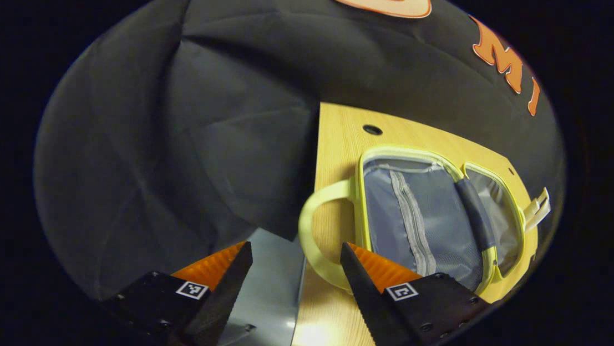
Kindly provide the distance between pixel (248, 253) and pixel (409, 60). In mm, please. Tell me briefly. About 585 mm, straight-line.
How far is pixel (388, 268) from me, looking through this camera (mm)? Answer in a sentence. That's 96 mm.
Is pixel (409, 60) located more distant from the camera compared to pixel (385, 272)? yes
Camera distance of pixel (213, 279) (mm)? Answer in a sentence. The camera is 74 mm from pixel (213, 279).
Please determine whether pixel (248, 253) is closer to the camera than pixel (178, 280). no
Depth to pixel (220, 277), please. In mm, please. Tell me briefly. Roughly 78 mm from the viewpoint.
